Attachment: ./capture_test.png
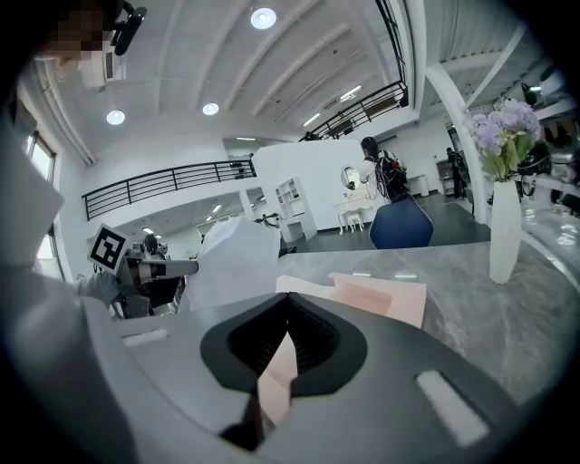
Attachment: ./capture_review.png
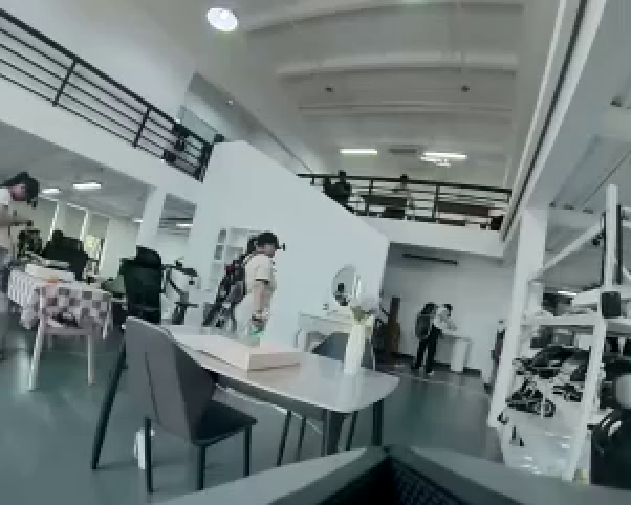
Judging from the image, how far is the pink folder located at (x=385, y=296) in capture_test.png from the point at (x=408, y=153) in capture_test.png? ~5.44 meters
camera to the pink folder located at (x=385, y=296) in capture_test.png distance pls Roughly 0.24 meters.
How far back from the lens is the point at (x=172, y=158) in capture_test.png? Looks like 3.41 meters.
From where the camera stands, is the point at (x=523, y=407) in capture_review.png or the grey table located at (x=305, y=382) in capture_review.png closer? Closer: the grey table located at (x=305, y=382) in capture_review.png
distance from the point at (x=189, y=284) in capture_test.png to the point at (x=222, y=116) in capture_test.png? Around 7.08 meters.
